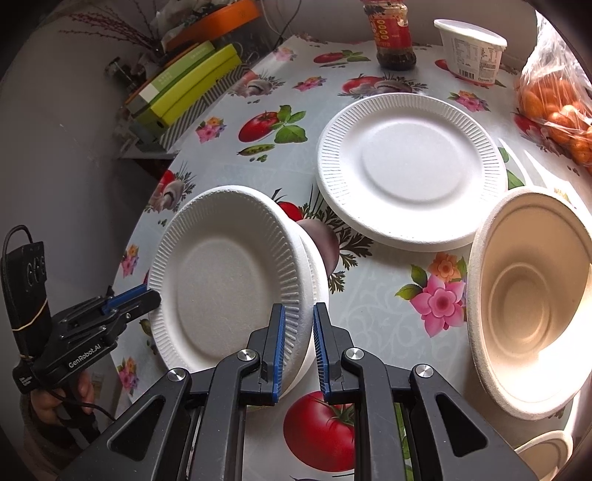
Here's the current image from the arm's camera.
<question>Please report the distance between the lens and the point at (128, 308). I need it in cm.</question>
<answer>About 15.5 cm</answer>
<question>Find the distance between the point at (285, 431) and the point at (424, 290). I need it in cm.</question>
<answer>About 14.0 cm</answer>
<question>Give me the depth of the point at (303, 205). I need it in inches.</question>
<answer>About 7.8 in</answer>
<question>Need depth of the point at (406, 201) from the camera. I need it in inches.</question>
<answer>About 6.4 in</answer>
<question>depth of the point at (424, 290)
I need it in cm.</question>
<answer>About 13.4 cm</answer>
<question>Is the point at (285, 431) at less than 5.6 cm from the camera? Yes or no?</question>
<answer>No</answer>
